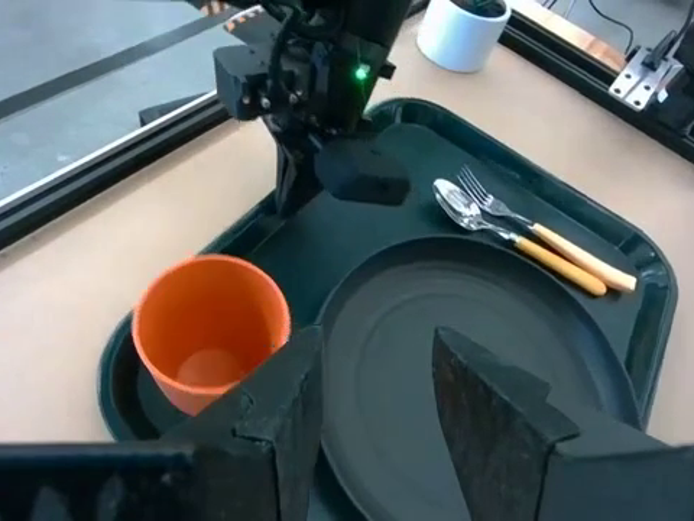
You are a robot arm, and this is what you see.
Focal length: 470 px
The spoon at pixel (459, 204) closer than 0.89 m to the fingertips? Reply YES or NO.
YES

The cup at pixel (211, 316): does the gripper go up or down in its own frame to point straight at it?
down

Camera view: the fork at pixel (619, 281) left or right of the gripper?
right

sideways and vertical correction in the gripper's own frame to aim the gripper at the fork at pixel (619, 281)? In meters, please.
0.257 to the right; 0.110 down

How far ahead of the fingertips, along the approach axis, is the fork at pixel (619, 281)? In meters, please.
0.314

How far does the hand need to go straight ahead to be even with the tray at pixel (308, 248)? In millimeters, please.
297

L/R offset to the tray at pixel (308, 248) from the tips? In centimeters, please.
3.6 to the left

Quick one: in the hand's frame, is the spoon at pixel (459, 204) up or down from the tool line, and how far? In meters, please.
0.046 down

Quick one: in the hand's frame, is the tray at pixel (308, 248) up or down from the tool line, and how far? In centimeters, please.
7.2 down

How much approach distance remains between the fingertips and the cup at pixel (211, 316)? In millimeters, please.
213

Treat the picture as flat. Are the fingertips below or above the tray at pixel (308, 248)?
below

